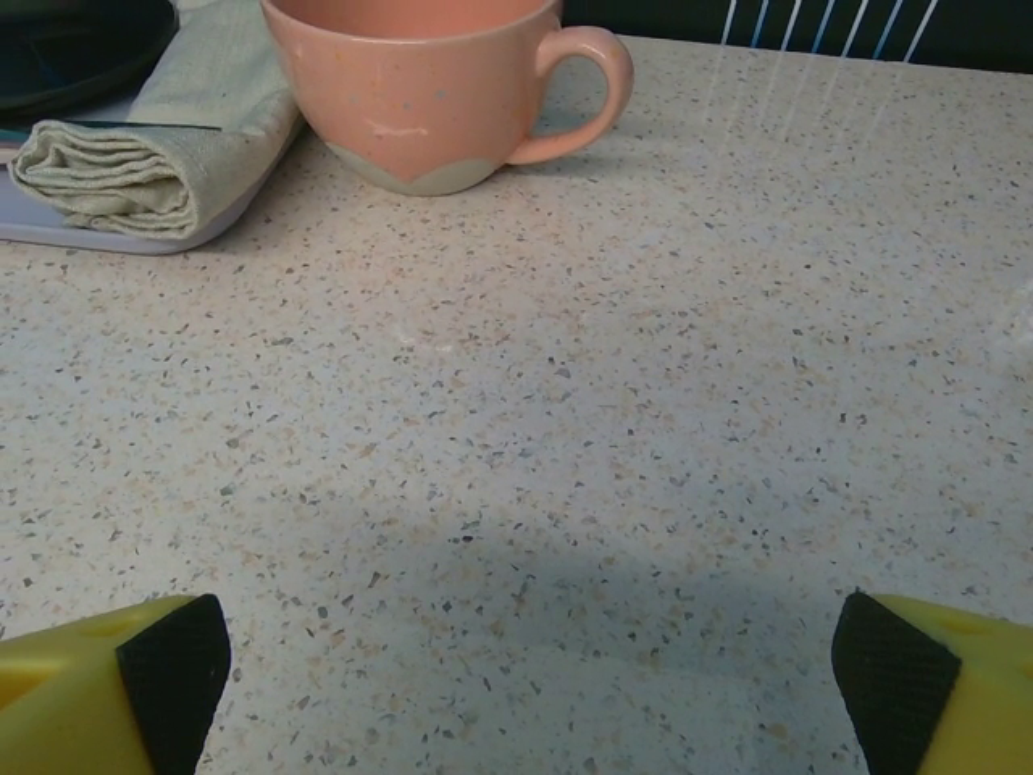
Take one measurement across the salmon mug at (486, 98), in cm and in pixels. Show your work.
Actual span ≈ 12.6 cm
Edges: (296, 98), (628, 98)
Span in pixels = 628 - 296 = 332 px
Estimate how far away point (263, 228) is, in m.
0.265
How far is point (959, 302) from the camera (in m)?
0.245
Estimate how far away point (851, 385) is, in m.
0.218
